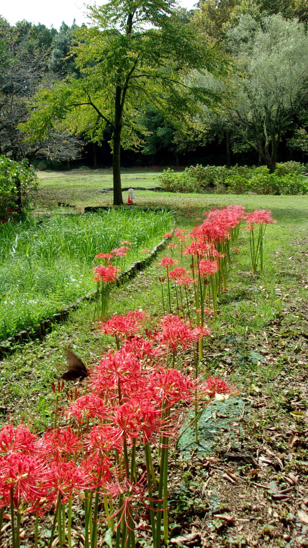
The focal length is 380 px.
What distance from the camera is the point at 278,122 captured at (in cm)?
2119

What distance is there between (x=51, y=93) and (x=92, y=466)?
12.2m

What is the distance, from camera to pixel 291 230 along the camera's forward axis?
809cm

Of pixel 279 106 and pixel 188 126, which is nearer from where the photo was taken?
pixel 188 126

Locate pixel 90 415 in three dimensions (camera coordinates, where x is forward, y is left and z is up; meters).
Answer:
(1.26, 0.21, -0.47)

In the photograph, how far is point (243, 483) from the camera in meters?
1.85

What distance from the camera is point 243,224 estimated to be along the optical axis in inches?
353

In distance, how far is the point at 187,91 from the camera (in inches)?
688

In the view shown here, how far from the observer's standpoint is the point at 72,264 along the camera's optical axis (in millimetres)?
5473

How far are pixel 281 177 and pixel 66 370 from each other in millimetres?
15908

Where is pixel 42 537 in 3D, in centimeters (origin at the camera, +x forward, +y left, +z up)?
(161, 47, -111)

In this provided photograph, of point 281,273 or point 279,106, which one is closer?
point 281,273

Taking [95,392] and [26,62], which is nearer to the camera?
[95,392]

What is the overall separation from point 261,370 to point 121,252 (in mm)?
1754

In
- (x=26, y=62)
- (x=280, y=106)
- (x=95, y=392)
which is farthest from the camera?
(x=280, y=106)

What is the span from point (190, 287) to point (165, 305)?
0.77 metres

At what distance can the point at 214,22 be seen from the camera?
98.2 ft

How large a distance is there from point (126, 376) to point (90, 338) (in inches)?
100.0

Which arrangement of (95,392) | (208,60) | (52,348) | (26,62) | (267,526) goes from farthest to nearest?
1. (26,62)
2. (208,60)
3. (52,348)
4. (267,526)
5. (95,392)

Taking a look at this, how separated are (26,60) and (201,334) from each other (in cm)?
1554

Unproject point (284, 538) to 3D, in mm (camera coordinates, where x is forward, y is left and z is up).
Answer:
(1541, -529, -1070)

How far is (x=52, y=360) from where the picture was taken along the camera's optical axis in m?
3.17

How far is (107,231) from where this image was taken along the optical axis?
6.58m
